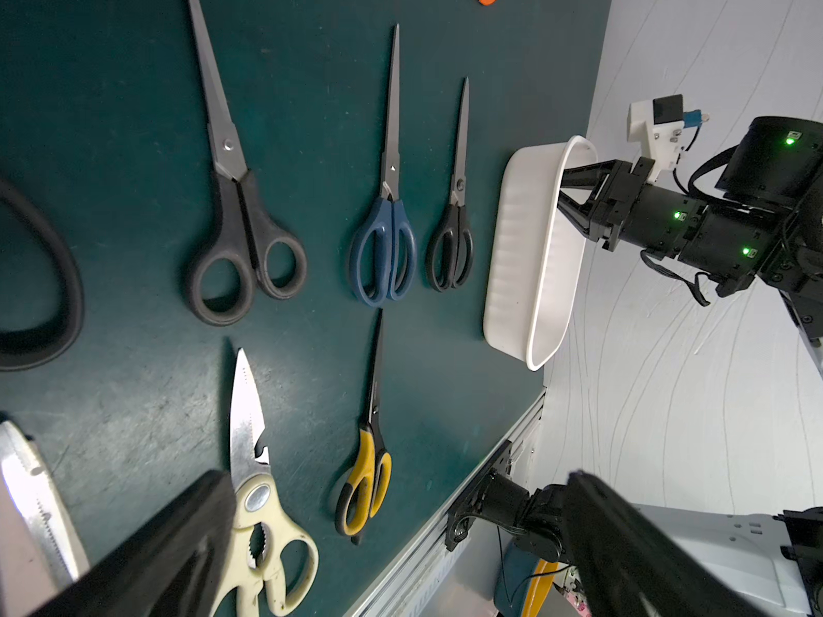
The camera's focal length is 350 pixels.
I want a half-size crop that excludes the white storage box at [538, 247]. Which half do I discard, right or left?
right
Bucketing x into two bins where bin 0 is the left half, which does the white storage box at [538, 247] fall in, column 0 or column 1?
column 1
